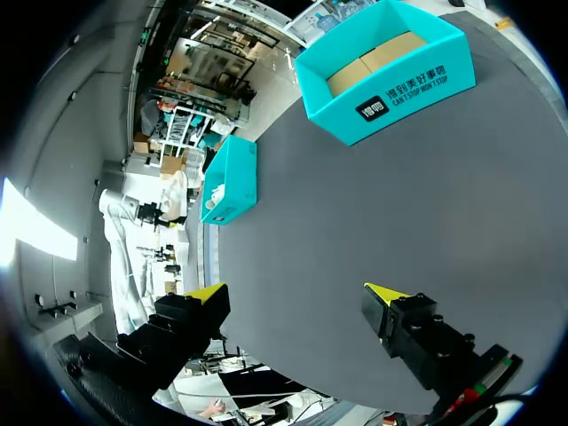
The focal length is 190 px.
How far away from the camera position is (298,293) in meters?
0.491

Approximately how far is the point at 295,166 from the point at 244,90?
3762 millimetres

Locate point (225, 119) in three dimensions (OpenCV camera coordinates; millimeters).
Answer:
(-1309, -1842, 2933)

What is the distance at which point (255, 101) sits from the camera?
299.9cm

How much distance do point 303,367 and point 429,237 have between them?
50.0 centimetres

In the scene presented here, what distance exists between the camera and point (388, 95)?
0.838ft

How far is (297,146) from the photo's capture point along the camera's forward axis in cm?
56.8

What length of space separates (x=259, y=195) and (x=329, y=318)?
1.655 ft

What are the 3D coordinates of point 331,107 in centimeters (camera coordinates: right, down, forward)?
(6.5, -20.5, 29.7)

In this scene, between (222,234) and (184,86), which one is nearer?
(222,234)

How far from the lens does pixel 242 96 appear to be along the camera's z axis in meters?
3.053

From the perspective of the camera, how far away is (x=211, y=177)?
0.967 m

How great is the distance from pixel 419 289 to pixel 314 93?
0.479m

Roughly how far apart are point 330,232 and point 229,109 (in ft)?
11.122

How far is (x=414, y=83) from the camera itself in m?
0.217

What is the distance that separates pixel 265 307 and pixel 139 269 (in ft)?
4.902

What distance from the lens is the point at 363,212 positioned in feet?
1.229

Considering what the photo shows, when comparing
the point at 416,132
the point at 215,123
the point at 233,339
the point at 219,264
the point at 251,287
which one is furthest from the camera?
the point at 215,123

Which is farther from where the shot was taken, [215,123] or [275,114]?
[215,123]

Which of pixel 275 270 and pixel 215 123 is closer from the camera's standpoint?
pixel 275 270

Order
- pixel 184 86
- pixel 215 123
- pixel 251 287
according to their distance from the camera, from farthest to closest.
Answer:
pixel 215 123 → pixel 184 86 → pixel 251 287

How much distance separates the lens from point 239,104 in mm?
2978

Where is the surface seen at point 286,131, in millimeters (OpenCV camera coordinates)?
(-37, -317, 628)
